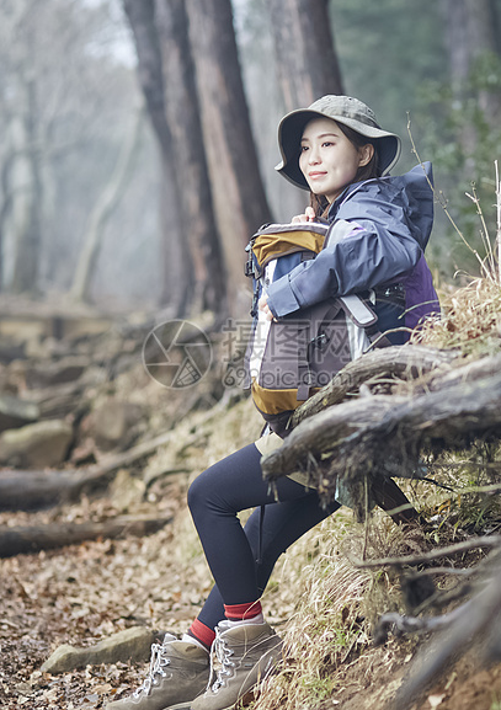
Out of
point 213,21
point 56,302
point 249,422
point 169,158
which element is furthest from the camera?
point 56,302

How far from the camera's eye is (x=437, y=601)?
2.03m

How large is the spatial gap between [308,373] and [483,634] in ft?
3.43

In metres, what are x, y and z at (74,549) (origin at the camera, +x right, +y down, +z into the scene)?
(-1.47, 1.62, 5.81)

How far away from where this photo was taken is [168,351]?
826 centimetres

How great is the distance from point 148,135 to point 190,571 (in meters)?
32.9

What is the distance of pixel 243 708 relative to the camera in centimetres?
288

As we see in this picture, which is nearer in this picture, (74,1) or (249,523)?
(249,523)

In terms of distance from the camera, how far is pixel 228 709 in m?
2.87

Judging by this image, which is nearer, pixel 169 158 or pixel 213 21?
pixel 213 21

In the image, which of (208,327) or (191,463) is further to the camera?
(208,327)

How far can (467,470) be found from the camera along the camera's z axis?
3.05 m

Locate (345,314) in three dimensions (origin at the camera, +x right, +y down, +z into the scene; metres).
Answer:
(0.35, -0.15, 2.61)

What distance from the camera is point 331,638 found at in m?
2.83

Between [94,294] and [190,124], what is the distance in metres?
22.0

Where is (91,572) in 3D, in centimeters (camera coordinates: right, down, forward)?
(-123, 168, 540)

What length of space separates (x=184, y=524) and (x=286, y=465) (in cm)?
358

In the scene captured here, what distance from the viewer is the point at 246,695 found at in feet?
9.53

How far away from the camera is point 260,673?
2890mm

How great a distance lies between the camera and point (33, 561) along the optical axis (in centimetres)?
555

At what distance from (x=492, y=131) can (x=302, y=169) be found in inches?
292

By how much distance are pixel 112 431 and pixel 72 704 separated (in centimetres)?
482

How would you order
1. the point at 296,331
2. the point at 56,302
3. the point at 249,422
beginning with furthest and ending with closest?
the point at 56,302 → the point at 249,422 → the point at 296,331
